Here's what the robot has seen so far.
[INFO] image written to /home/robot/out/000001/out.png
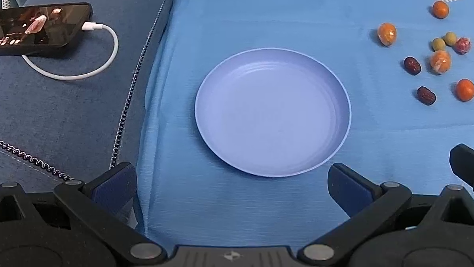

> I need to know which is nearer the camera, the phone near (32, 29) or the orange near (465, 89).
The phone
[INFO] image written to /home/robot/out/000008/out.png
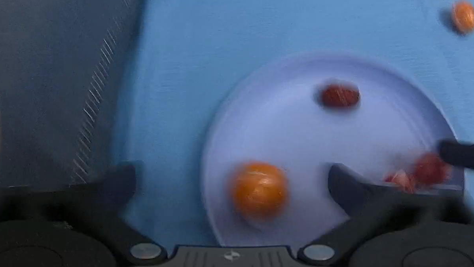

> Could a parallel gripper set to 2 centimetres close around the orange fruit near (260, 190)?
No
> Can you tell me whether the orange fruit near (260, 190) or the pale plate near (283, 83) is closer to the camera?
The orange fruit
